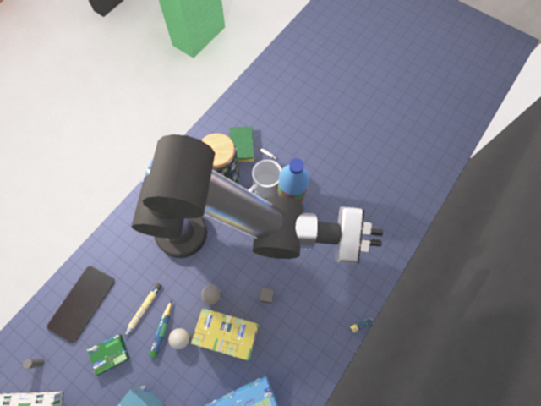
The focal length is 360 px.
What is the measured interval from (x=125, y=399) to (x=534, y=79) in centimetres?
265.7

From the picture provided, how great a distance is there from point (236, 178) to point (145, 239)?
0.873ft

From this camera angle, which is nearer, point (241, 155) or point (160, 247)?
point (160, 247)

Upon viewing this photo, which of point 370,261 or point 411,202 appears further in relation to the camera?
point 411,202

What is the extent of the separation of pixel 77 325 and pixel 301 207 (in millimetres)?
560

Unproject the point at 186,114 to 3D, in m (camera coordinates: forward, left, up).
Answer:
(2.064, 0.479, 0.503)

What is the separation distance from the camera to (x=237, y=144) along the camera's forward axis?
953 mm

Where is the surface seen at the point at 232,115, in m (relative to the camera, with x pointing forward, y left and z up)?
(1.012, 0.105, 0.244)

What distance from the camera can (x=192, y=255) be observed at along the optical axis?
864 millimetres

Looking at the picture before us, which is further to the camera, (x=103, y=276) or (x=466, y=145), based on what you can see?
(x=466, y=145)

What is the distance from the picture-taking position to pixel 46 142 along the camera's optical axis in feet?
6.508

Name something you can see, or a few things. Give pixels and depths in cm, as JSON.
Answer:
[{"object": "phone", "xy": [80, 304], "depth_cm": 81.7}, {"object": "marker", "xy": [143, 308], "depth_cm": 81.2}, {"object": "box", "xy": [225, 334], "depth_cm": 74.0}, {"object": "mug", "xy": [265, 177], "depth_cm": 94.2}]

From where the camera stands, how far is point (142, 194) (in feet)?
2.232

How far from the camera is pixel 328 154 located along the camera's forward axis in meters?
0.974

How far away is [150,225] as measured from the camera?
25.76 inches

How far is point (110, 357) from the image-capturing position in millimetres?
766

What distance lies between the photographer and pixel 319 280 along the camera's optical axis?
85.4cm

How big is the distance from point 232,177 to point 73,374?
0.550 meters
